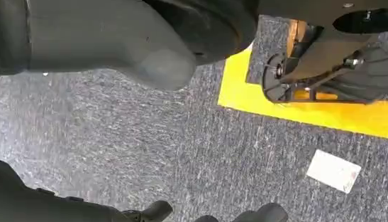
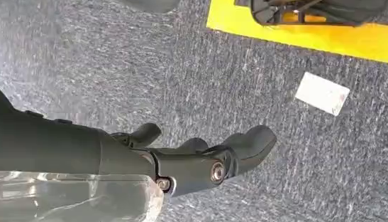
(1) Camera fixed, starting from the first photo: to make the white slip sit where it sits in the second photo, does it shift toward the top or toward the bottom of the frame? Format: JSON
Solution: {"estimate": "toward the top"}
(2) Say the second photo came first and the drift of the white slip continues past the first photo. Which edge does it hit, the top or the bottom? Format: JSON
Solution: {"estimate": "the bottom"}
